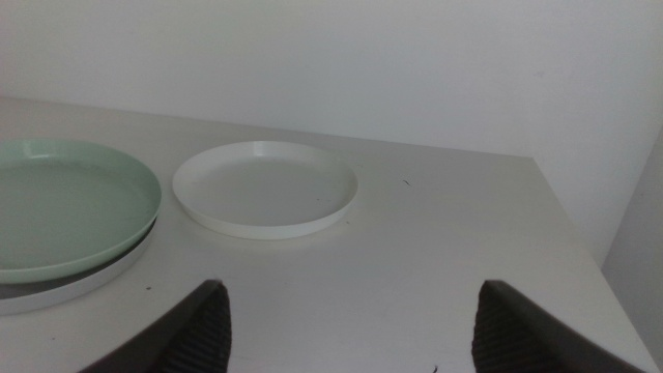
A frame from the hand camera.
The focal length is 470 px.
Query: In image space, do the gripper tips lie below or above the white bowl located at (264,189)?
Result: below
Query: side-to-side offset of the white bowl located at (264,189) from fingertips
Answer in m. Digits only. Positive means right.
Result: -0.079
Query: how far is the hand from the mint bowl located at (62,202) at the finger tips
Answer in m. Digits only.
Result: 0.414
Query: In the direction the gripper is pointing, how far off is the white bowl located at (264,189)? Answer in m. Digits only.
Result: 0.363
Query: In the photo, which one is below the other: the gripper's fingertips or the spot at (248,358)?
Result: the spot at (248,358)
